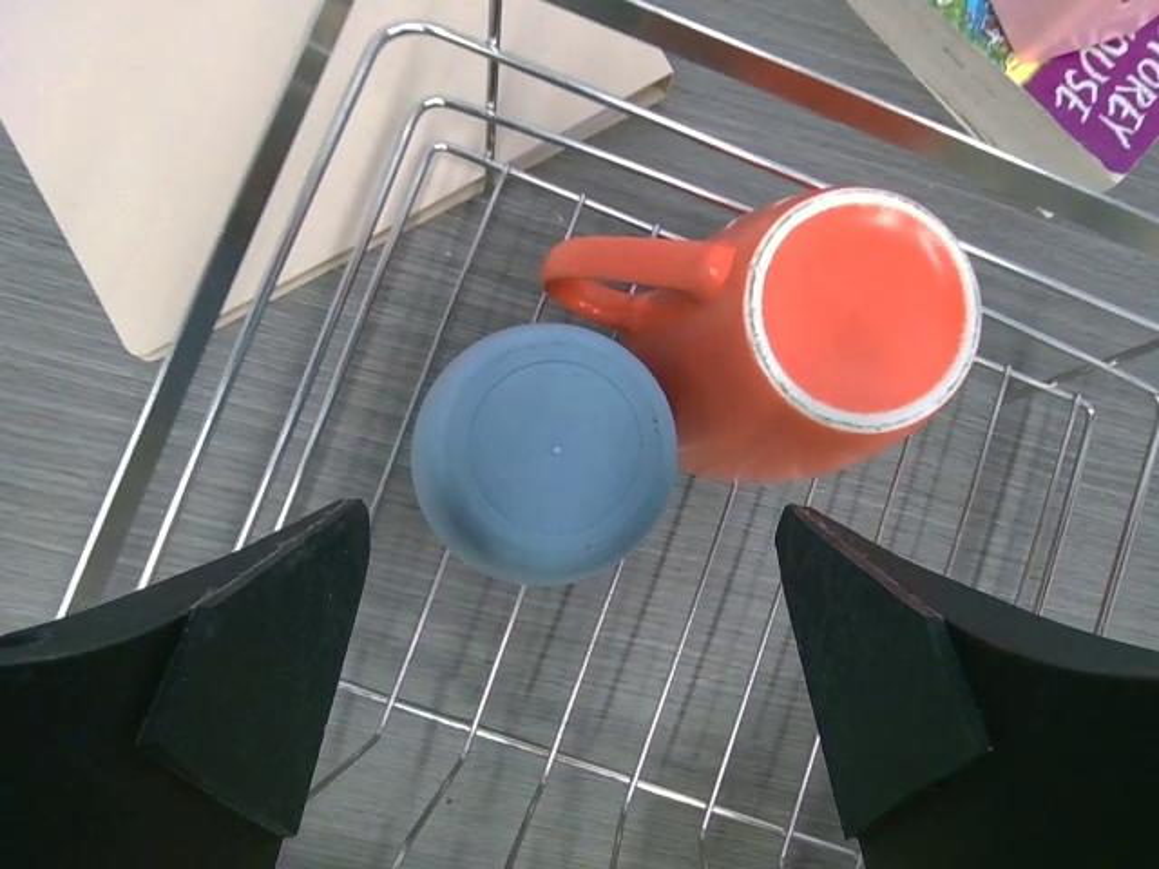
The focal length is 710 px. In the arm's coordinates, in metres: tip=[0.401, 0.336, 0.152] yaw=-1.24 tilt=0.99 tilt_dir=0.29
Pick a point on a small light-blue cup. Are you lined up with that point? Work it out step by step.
Small light-blue cup: at (545, 433)
Going straight down, the gripper lands at: (568, 519)
Offset right in the picture ~ -0.005 m
Offset up in the picture ~ 0.017 m
Picture right, in the arm's axes = (cos(yaw), sin(yaw)) = (cos(-1.24), sin(-1.24)) = (0.325, -0.946)
Picture up, in the arm's axes = (-sin(yaw), cos(yaw)) = (0.946, 0.325)
Move = offset right * picture right + offset up * picture up = -0.005 * (0.325, -0.946) + 0.017 * (0.946, 0.325) = (0.014, 0.010) m
Goal = tip + move = (0.401, 0.336) + (0.014, 0.010) = (0.415, 0.346) m
Distance to move = sqrt(0.014**2 + 0.010**2) = 0.017 m
Lined up (within 0.02 m)? 0.017 < 0.02, so yes
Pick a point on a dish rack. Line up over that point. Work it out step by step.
Dish rack: at (613, 719)
Going straight down, the gripper lands at: (568, 519)
Offset right in the picture ~ 0.026 m
Offset up in the picture ~ -0.080 m
Picture right, in the arm's axes = (cos(yaw), sin(yaw)) = (cos(-1.24), sin(-1.24)) = (0.325, -0.946)
Picture up, in the arm's axes = (-sin(yaw), cos(yaw)) = (0.946, 0.325)
Move = offset right * picture right + offset up * picture up = 0.026 * (0.325, -0.946) + (-0.080) * (0.946, 0.325) = (-0.067, -0.051) m
Goal = tip + move = (0.401, 0.336) + (-0.067, -0.051) = (0.334, 0.285) m
Distance to move = sqrt((-0.067)**2 + (-0.051)**2) = 0.084 m
Lined up before the move (within 0.02 m)? 0.084 >= 0.02, so no
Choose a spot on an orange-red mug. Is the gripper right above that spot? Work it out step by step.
Orange-red mug: at (803, 335)
Going straight down, the gripper lands at: (568, 519)
Offset right in the picture ~ 0.052 m
Offset up in the picture ~ 0.041 m
Picture right, in the arm's axes = (cos(yaw), sin(yaw)) = (cos(-1.24), sin(-1.24)) = (0.325, -0.946)
Picture up, in the arm's axes = (-sin(yaw), cos(yaw)) = (0.946, 0.325)
Move = offset right * picture right + offset up * picture up = 0.052 * (0.325, -0.946) + 0.041 * (0.946, 0.325) = (0.056, -0.036) m
Goal = tip + move = (0.401, 0.336) + (0.056, -0.036) = (0.457, 0.300) m
Distance to move = sqrt(0.056**2 + (-0.036)**2) = 0.067 m
Lined up (within 0.02 m)? 0.067 >= 0.02, so no
